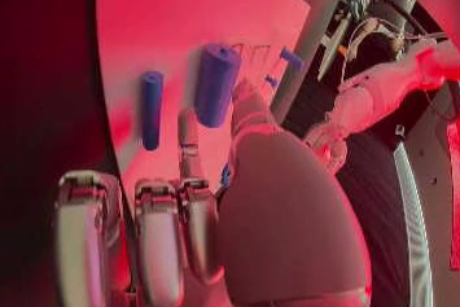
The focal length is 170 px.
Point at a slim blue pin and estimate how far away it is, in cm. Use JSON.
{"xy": [152, 108], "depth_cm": 10.6}
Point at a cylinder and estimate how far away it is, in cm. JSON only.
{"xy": [215, 84], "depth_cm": 14.1}
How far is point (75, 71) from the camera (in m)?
0.07
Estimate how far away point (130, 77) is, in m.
0.10
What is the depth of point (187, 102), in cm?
16.2
